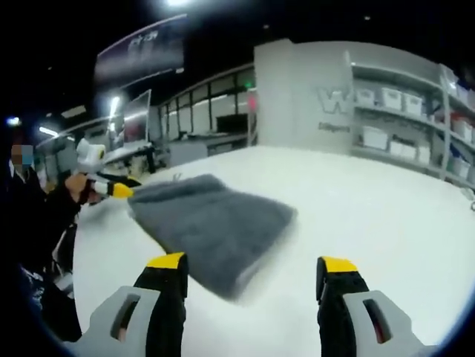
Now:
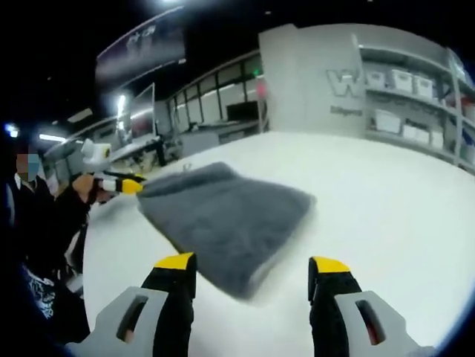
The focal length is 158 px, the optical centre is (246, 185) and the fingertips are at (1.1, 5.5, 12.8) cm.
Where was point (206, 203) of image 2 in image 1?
[196, 212]
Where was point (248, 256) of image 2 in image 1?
[234, 261]
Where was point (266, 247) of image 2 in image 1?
[250, 253]
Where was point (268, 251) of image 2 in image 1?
[252, 257]
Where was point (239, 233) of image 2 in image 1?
[226, 240]
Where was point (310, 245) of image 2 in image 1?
[291, 254]
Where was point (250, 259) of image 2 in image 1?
[236, 263]
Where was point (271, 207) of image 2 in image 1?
[256, 218]
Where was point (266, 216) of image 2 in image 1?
[251, 226]
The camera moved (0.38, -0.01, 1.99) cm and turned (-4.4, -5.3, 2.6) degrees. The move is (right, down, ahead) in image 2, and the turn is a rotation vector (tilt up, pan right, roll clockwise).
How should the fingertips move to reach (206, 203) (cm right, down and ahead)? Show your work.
Match in image 1: (196, 212)
Lens distortion: small
Corrected for the turn = (196, 212) rotated by (4.4, 5.3, -2.6) degrees = (213, 201)
Parallax in x = 213 - 206 = 7 px, too small to triangulate
Depth: about 24.4 cm
Right of the camera: about -6.3 cm
Down from the camera: about 2.9 cm
Offset = (right, down, depth) - fingertips = (-6.3, 2.9, 24.4) - (1.1, 5.5, 12.8) = (-7.4, -2.6, 11.6) cm
Between the fingers? no
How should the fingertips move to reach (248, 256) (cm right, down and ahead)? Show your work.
Match in image 1: (234, 261)
Lens distortion: too large to triangulate
Depth: about 14.9 cm
Right of the camera: about 0.2 cm
Down from the camera: about 7.2 cm
Offset = (right, down, depth) - fingertips = (0.2, 7.2, 14.9) - (1.1, 5.5, 12.8) = (-0.9, 1.7, 2.1) cm
Between the fingers? no
